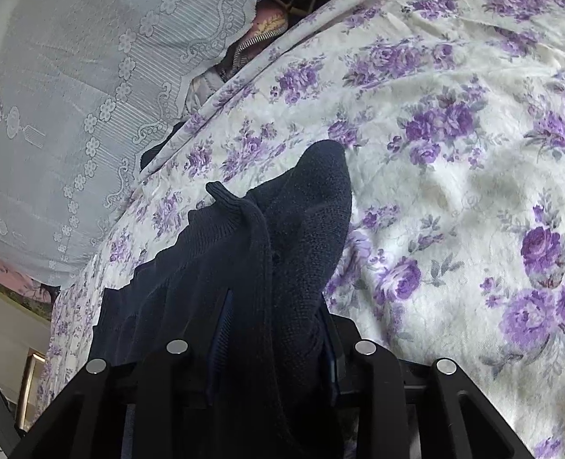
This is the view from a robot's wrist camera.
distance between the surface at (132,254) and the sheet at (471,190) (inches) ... 17.1
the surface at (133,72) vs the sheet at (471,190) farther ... surface at (133,72)
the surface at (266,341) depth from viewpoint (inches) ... 3.9
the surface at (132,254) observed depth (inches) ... 15.3
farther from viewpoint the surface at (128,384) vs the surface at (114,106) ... surface at (114,106)
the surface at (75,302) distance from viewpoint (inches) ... 25.9
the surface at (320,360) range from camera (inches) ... 3.3
